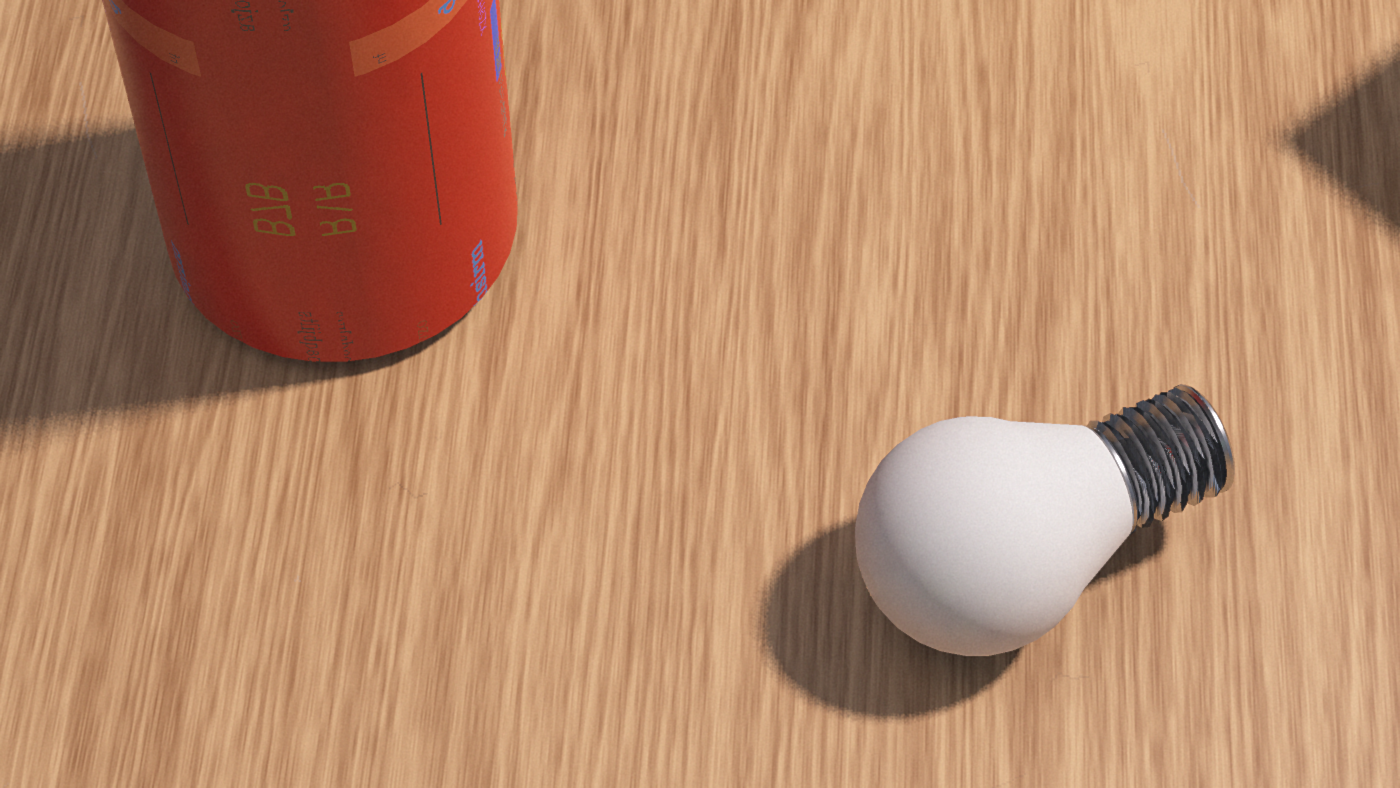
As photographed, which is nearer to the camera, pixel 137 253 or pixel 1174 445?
pixel 1174 445

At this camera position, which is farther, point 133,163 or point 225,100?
point 133,163

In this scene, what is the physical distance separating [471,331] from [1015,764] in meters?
0.16

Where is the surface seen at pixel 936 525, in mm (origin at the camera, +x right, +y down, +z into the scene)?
(48, 27, 604)

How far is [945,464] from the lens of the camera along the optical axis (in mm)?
609

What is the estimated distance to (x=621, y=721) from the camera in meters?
0.63

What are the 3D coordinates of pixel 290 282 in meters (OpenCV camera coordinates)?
(-0.090, -0.024, 0.650)

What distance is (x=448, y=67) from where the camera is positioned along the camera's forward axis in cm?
61.3

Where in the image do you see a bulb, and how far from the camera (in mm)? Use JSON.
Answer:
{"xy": [1025, 514], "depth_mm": 604}

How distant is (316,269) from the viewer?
64.5 cm

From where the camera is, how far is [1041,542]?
0.60 m

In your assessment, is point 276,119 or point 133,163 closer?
point 276,119

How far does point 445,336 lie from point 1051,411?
0.461 ft

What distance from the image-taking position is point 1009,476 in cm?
60.6

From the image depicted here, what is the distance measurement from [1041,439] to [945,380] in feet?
0.21

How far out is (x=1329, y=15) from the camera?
2.423 ft

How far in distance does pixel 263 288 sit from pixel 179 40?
0.08 metres

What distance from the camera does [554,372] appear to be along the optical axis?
68.1cm
